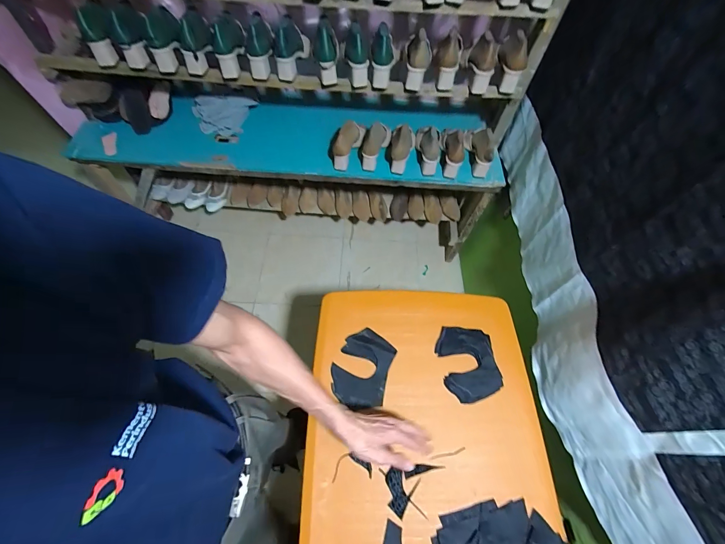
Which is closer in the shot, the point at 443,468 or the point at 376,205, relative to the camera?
the point at 443,468

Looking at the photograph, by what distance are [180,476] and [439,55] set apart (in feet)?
3.869

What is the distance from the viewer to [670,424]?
0.498 metres

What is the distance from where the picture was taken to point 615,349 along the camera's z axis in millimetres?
585

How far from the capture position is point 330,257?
1.668m

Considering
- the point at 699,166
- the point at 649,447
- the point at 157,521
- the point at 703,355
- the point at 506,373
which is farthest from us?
the point at 506,373

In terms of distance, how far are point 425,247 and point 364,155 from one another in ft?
2.460

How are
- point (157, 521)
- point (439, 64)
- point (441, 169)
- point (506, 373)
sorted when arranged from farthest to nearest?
1. point (441, 169)
2. point (439, 64)
3. point (506, 373)
4. point (157, 521)

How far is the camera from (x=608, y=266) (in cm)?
65.8

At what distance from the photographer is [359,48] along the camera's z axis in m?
0.881

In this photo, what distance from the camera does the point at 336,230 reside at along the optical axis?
69.05 inches

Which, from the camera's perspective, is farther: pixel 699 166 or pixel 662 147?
pixel 662 147

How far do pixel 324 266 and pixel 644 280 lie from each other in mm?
1275

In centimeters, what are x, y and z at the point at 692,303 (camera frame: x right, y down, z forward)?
(49.3, 4.7, 47.0)

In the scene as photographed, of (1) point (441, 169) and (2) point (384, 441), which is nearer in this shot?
(2) point (384, 441)

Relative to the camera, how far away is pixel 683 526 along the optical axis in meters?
0.514

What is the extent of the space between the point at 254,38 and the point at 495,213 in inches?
41.63

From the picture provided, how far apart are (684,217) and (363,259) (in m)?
1.278

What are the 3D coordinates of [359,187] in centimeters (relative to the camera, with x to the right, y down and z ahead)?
(-1.7, -42.5, 158.5)

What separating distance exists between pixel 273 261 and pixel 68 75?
97.7 cm

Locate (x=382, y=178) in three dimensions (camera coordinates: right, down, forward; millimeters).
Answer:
(75, -349, 1171)

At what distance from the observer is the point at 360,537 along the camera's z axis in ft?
1.884

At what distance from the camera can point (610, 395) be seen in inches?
23.52
